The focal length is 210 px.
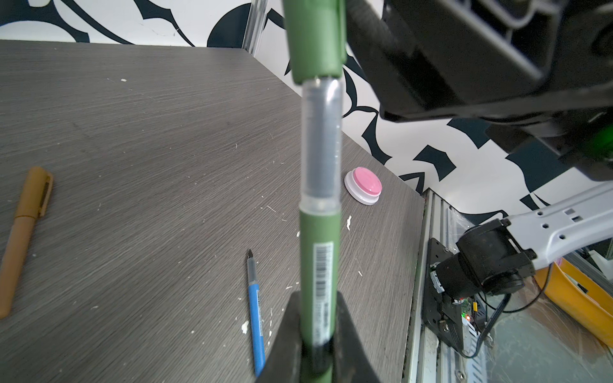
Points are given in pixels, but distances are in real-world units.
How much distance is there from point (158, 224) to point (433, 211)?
1.967ft

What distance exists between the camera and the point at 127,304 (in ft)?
0.649

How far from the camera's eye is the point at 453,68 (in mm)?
66

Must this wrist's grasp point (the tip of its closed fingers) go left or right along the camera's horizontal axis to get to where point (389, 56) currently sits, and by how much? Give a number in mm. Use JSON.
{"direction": "right", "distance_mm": 28}

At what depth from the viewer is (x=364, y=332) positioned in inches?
11.18

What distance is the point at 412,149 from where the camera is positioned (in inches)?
24.73

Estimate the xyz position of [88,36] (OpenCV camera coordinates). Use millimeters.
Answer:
(-434, -262, 412)

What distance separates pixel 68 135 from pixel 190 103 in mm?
181

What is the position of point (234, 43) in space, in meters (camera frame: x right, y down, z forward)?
(-0.257, -0.419, 0.689)

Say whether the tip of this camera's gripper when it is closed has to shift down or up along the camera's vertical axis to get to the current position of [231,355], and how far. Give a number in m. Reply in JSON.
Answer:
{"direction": "down", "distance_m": 0.106}

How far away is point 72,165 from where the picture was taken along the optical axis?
24.9 cm

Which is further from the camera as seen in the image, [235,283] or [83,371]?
[235,283]

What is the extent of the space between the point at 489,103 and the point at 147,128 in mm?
410

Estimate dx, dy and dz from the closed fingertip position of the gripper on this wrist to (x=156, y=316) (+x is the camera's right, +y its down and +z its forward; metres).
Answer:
(-0.148, 0.067, 0.107)

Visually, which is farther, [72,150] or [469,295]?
[469,295]

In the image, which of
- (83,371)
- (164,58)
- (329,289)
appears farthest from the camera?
(164,58)

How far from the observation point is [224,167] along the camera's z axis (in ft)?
1.153

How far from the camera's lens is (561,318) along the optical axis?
520 millimetres

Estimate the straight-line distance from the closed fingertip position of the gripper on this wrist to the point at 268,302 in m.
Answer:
0.187

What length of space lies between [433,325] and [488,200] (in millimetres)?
426

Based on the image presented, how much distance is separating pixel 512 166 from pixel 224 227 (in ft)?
2.200

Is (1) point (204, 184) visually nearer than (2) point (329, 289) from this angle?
No

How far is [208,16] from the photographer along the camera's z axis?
574 mm

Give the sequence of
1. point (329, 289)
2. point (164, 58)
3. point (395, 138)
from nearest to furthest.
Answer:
point (329, 289)
point (164, 58)
point (395, 138)

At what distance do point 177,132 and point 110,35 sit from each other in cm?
29.2

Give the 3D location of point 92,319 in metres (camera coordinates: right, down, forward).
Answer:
(-0.189, 0.109, 0.182)

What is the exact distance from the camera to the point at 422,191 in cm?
66.6
